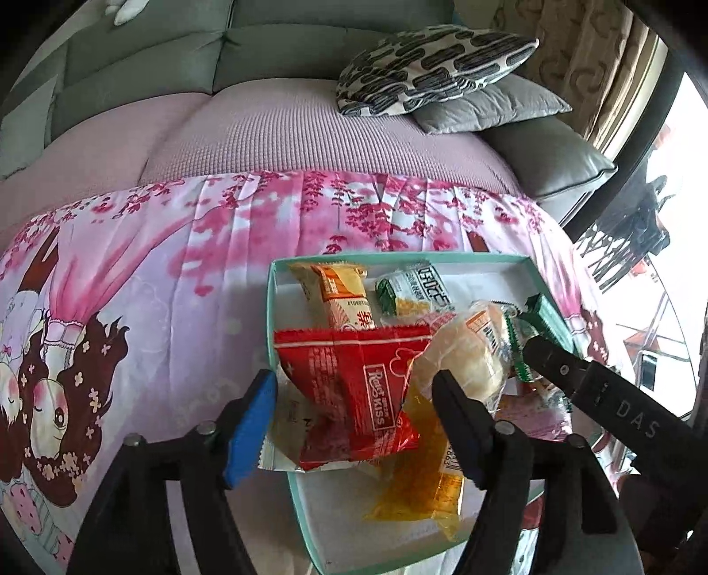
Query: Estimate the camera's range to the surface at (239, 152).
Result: 330mm
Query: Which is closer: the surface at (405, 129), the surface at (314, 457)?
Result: the surface at (314, 457)
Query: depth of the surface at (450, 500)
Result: 121mm
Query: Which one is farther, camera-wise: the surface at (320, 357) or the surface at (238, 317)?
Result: the surface at (238, 317)
